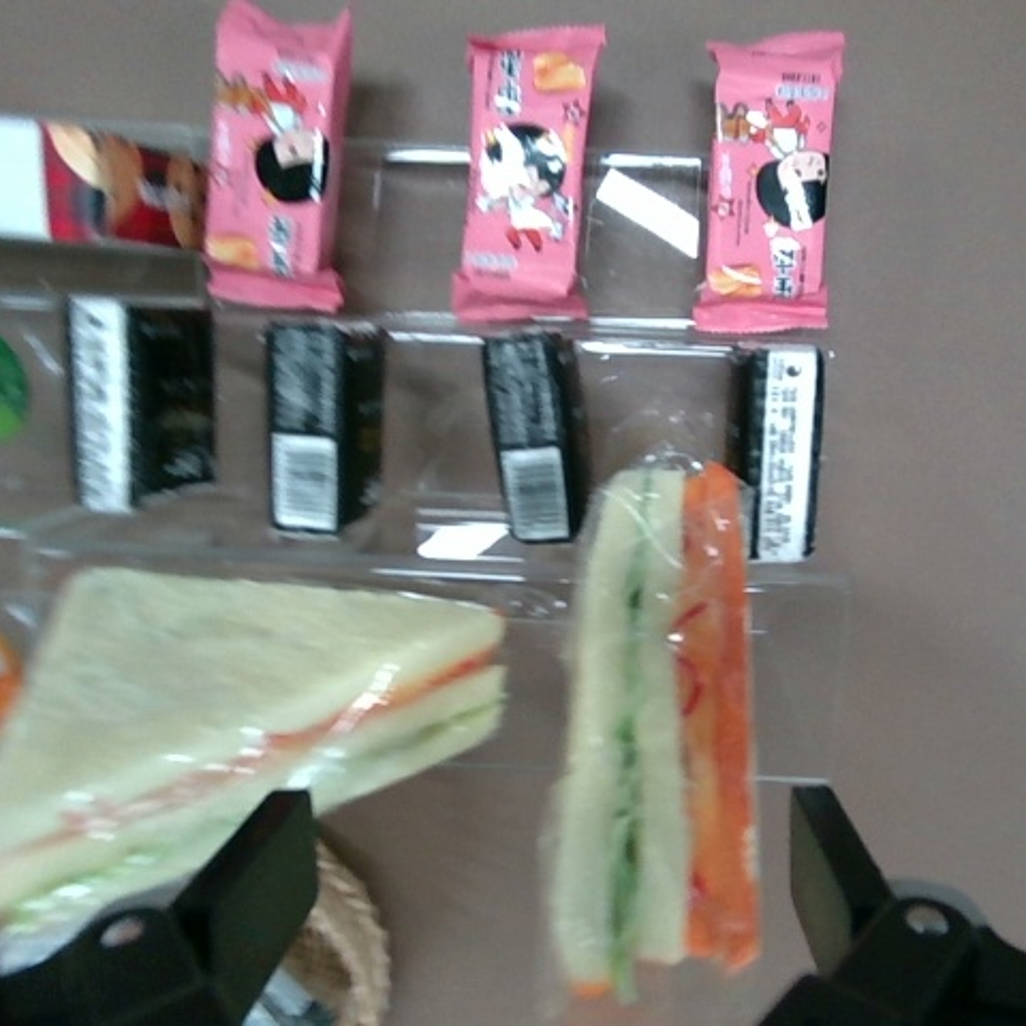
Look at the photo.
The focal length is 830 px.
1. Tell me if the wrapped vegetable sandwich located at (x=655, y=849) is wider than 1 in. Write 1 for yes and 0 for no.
1
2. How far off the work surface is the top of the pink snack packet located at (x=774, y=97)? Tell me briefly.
Its top is 2.7 in up.
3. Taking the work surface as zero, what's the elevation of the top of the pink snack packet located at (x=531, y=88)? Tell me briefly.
It reaches 2.7 in.
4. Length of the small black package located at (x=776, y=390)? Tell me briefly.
Best guess, 2.9 in.
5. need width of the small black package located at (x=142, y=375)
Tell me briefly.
My estimate is 1.9 in.
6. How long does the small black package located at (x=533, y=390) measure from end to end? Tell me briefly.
That's around 2.8 in.
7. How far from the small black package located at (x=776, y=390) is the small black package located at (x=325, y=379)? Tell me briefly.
It's about 6.0 in.
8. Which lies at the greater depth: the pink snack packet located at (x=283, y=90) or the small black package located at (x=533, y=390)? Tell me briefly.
The pink snack packet, by depth.
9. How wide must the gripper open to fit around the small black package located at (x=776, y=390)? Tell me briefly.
Best guess: 1.2 in.
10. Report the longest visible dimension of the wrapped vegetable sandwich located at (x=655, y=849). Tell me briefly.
Somewhere around 5.5 in.
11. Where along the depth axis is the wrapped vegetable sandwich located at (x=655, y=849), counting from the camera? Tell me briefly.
About 8.1 in.
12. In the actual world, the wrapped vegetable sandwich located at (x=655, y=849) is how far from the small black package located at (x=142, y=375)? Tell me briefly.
9.1 in
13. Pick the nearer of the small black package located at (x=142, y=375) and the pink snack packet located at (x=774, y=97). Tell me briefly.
The small black package is closer.
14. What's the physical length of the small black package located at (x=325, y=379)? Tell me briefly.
Best guess, 2.9 in.
